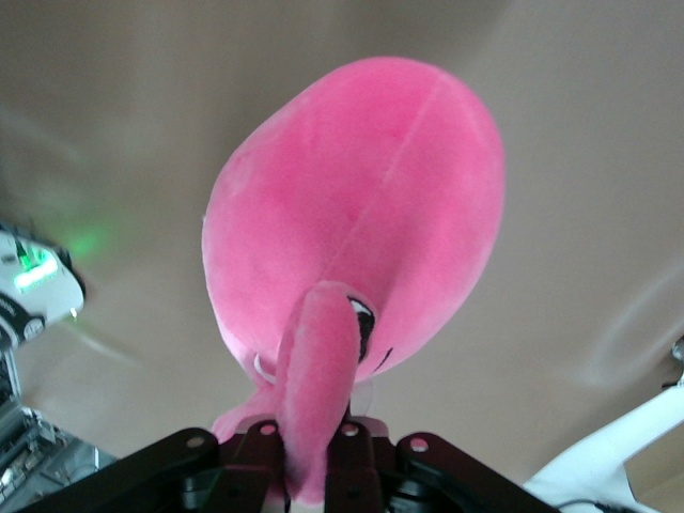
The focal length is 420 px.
Operator: What's the camera's distance to the spot at pixel x=589, y=184 in m?
Robot: 0.441 metres
Operator: Need the camera-distance difference: the spot at pixel x=148, y=363 minus the toy at pixel x=364, y=214. In m, please.
Robot: 0.764 metres
Operator: closer one? the spot at pixel x=589, y=16 / the spot at pixel x=244, y=294
Robot: the spot at pixel x=244, y=294
Operator: In this picture, how far from the camera is the spot at pixel x=207, y=212 in m?
Robot: 0.192 metres
Operator: How far away does the spot at pixel x=129, y=31 sit from the point where this was shot in m?
Robot: 0.493 metres
Operator: What's the depth to the spot at pixel x=362, y=93 in m?
Robot: 0.167 metres
